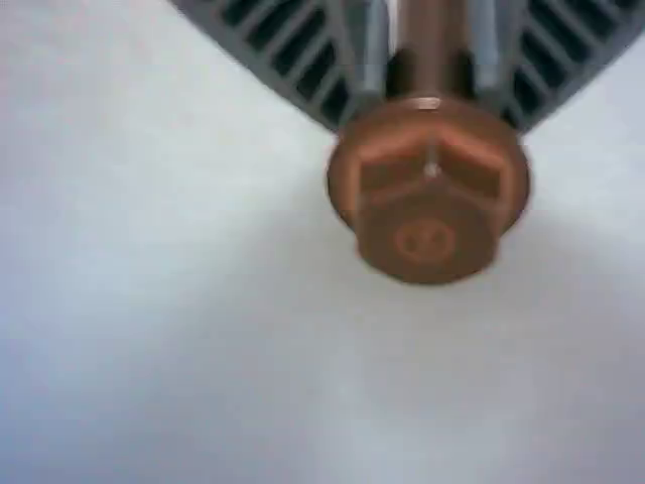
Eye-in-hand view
| the surface at (234, 145) distance from lens | 5 in |
| camera depth of the surface at (585, 147) | 5 in |
| the surface at (553, 188) distance from viewpoint | 5 in |
| lens-to-surface at (293, 146) distance | 5 in |
| depth reading for the surface at (147, 117) | 5 in |
| the surface at (197, 94) camera depth | 5 in |
